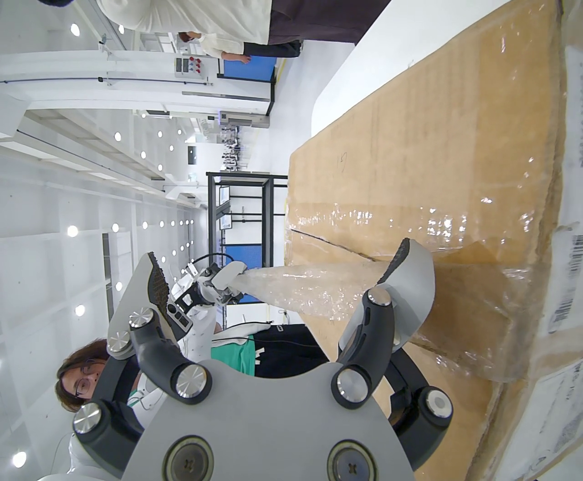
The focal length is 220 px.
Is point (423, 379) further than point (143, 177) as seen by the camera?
No

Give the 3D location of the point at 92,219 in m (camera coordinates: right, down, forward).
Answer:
(-3.592, -0.255, 4.029)

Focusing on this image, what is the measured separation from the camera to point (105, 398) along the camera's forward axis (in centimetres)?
6.5

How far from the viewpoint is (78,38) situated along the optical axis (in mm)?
2974

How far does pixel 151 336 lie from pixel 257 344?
83.8 cm

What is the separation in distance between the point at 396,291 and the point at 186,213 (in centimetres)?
698.3

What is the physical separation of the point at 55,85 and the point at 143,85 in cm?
117.6

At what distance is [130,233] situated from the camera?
4875 millimetres

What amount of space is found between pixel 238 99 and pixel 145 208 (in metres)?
3.56

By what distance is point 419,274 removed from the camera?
0.260ft

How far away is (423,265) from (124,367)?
114 mm

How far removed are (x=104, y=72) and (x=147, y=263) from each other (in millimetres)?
4492

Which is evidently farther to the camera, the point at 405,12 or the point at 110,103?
the point at 110,103

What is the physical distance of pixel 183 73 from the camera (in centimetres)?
342.7

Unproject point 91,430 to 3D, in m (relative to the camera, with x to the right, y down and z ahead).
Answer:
(-0.051, 0.054, 0.053)

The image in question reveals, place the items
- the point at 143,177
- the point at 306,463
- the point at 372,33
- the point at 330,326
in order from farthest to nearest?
the point at 143,177
the point at 372,33
the point at 330,326
the point at 306,463

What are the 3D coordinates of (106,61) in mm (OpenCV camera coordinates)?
(-2532, -2489, 2924)

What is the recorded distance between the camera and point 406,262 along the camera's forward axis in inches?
3.23

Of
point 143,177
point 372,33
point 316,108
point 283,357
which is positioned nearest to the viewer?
point 372,33

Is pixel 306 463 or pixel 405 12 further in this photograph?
pixel 405 12

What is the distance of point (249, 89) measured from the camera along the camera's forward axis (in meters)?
4.00

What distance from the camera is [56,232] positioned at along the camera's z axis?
11.087 ft

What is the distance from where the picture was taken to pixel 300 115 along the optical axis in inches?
112.82
